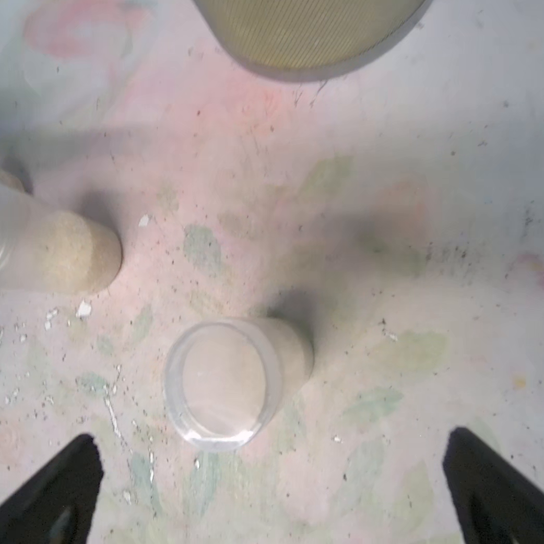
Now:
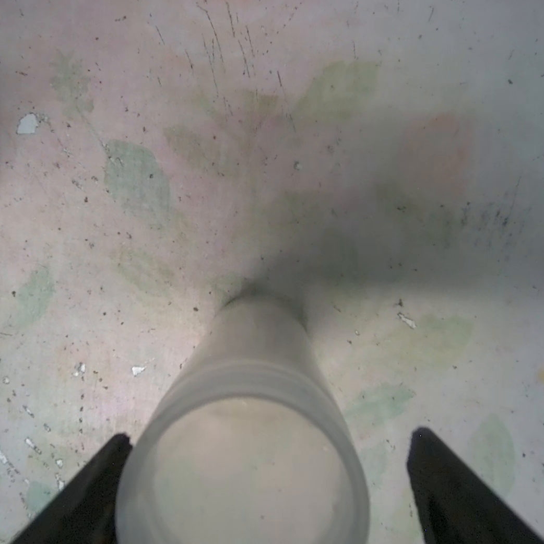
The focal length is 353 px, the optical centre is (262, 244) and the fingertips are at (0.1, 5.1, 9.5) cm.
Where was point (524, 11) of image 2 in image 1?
[457, 105]
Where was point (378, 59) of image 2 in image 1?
[351, 153]
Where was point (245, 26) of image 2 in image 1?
[265, 147]
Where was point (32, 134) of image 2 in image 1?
[145, 226]
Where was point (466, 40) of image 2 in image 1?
[414, 131]
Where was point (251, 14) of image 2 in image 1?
[268, 140]
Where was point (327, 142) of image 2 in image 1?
[320, 211]
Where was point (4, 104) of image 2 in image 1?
[132, 211]
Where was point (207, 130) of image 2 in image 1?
[243, 212]
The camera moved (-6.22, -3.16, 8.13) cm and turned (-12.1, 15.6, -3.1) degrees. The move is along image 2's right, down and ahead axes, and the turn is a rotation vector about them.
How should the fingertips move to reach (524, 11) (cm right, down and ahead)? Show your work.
In image 1: (457, 105)
Lens distortion: small
With the camera's turn undone = (457, 105) rotated by (12.1, -15.6, 3.1) degrees = (367, 40)
Shift in x = 367 - 524 = -157 px
Pixels from centre = 367 - 262 = 105 px
Depth = (focal length · move right - pixels from centre · move ahead) / shift = (353 · (-6.22) - 105 · 8.13) / (-157) = (-2195.66 - 853.65) / (-157) = -3049.31 / (-157) = 19.4 cm
Right of the camera ≈ 14.4 cm
Down from the camera ≈ -12.0 cm
Offset = (right, down, depth) - fingertips = (14.4, -12.0, 19.4) - (0.1, 5.1, 9.5) = (14.3, -17.1, 9.9) cm
Between the fingers? no
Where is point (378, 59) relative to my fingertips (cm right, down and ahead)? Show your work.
In image 1: (351, 153)
Lens distortion: small
With the camera's turn undone = (351, 153) rotated by (12.1, -15.6, 3.1) degrees = (263, 75)
Shift in x = 263 - 378 = -115 px
Pixels from centre = 263 - 262 = 1 px
Depth = (focal length · move right - pixels from centre · move ahead) / shift = (353 · (-6.22) - 1 · 8.13) / (-115) = (-2195.66 - 8.13) / (-115) = -2203.79 / (-115) = 19.2 cm
Right of the camera ≈ 6.3 cm
Down from the camera ≈ -9.4 cm
Offset = (right, down, depth) - fingertips = (6.3, -9.4, 19.2) - (0.1, 5.1, 9.5) = (6.2, -14.5, 9.7) cm
Between the fingers? no
